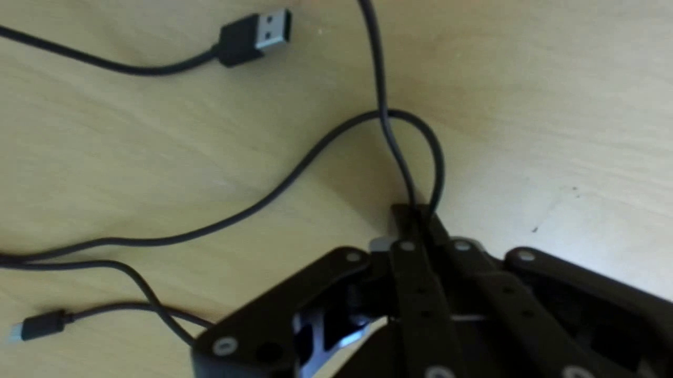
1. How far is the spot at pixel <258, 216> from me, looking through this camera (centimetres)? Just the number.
17.5
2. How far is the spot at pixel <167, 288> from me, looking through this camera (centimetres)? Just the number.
19.0
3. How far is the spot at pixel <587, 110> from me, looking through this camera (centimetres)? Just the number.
15.4
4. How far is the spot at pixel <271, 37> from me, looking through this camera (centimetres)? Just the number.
13.5
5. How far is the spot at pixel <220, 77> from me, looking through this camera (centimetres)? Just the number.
15.1
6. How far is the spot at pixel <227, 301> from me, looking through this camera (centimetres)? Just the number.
19.2
